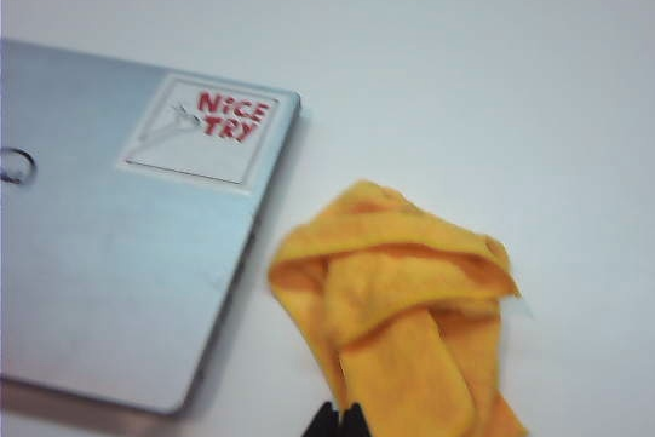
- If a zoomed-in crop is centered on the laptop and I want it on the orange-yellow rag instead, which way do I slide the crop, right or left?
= right
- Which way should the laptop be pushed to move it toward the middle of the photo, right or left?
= right
